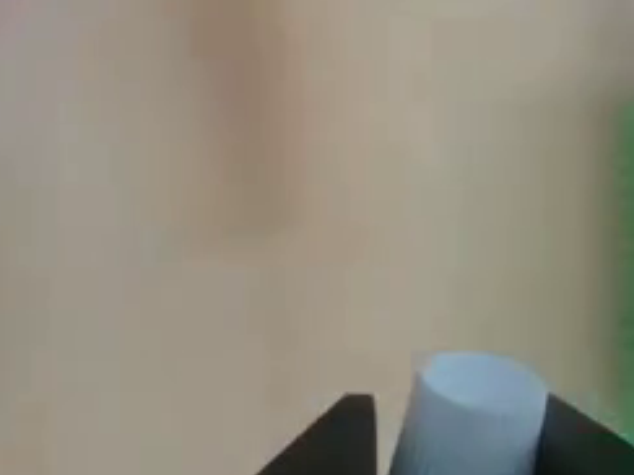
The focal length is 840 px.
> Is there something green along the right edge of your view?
Yes, there is.
> Compare the depth of the point at 35,281 and the point at 417,208. Which is farther?
point at 417,208
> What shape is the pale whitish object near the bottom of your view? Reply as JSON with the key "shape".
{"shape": "cylindrical"}
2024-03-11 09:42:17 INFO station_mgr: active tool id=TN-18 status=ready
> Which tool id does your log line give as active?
TN-18
> which one is more distant the point at 66,211 or the point at 458,434
point at 66,211
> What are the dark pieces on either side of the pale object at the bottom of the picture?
They look like the black fingers of your gripper.
